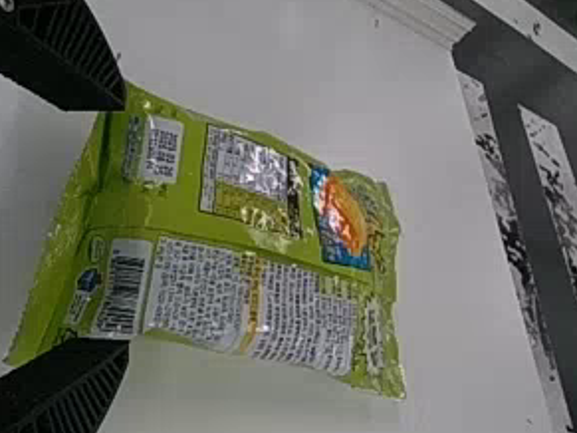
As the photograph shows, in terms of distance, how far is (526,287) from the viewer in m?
1.830

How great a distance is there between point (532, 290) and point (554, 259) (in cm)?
32.3

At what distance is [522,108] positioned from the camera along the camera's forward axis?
2.578 metres

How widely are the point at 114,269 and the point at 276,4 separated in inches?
13.47

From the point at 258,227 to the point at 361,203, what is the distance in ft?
0.339

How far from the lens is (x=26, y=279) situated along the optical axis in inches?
8.76

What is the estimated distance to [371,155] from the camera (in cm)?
41.7

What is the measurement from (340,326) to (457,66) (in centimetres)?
242.7

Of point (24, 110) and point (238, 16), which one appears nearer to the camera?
point (24, 110)

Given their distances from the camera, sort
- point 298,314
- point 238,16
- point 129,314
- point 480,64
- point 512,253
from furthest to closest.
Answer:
point 480,64
point 512,253
point 238,16
point 298,314
point 129,314

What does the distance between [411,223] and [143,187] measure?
0.269 metres

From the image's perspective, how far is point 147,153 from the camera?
0.223 metres

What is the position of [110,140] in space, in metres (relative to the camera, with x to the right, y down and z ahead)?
(-0.094, -0.040, 0.226)

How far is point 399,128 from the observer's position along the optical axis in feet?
1.508

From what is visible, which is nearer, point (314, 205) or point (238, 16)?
point (314, 205)

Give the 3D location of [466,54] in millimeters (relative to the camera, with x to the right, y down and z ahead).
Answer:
(1020, -925, 2467)

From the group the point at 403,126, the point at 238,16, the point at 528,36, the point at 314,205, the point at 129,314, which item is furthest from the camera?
the point at 528,36

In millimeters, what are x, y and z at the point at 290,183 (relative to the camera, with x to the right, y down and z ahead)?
(1, -20, 269)

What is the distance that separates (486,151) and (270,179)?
213.4cm

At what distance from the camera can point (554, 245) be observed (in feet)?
6.920

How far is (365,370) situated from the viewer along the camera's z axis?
27.1 cm

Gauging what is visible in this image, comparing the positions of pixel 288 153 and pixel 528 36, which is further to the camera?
pixel 528 36

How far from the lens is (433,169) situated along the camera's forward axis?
0.462m
